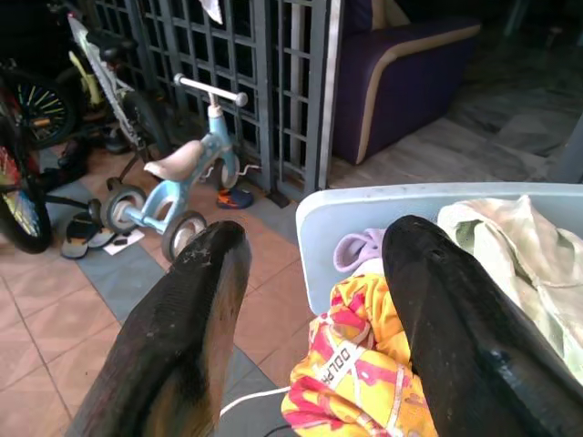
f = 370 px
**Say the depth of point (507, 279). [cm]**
26.9 centimeters

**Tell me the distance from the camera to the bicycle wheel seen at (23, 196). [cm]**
112.4 centimeters

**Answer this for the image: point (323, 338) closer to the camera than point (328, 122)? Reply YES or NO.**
YES

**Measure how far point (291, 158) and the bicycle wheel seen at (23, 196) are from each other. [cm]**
85.3 centimeters

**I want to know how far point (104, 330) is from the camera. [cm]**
101.0 centimeters

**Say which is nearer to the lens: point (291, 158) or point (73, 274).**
point (73, 274)

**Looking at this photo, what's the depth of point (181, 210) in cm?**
117.9 centimeters

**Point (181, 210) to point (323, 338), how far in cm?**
98.0 centimeters

